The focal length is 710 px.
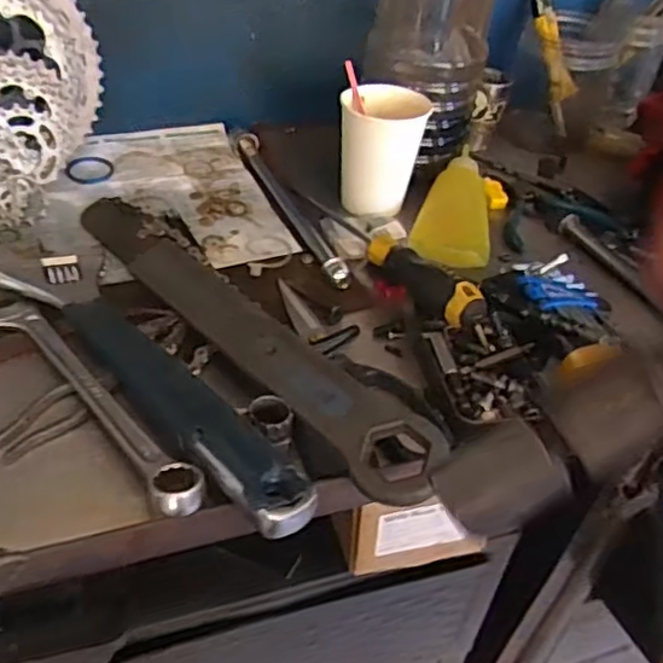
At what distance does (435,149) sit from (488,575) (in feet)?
1.150

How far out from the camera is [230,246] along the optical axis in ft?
1.746

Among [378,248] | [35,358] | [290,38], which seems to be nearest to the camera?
[35,358]

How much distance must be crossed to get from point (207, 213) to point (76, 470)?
0.268 metres

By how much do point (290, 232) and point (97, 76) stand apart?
21.4cm

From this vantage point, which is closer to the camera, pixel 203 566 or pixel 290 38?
pixel 203 566

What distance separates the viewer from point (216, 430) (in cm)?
34.4

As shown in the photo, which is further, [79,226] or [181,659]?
[79,226]

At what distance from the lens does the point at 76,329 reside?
42.2cm

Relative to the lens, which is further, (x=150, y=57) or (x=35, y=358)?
(x=150, y=57)

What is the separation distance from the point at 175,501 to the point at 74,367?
0.113 meters

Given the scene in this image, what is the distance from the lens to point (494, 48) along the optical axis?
0.706m

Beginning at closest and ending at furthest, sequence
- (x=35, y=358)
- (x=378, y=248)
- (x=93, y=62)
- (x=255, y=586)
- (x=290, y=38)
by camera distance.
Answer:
(x=35, y=358) → (x=255, y=586) → (x=378, y=248) → (x=93, y=62) → (x=290, y=38)

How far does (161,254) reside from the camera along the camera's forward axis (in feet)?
1.584

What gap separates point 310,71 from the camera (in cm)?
66.4

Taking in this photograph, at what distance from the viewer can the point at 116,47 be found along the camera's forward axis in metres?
0.565

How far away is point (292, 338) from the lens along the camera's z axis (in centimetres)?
40.9

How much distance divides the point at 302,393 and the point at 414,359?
104 millimetres

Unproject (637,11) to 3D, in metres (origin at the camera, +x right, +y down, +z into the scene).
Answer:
(0.291, -0.309, 0.695)

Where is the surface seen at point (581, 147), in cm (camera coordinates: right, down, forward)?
(23.9, -17.9, 70.5)

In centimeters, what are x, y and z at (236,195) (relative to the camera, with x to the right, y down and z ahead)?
(-8.1, -11.6, 58.6)

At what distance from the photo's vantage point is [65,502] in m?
0.345

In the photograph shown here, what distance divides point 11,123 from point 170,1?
16.8cm
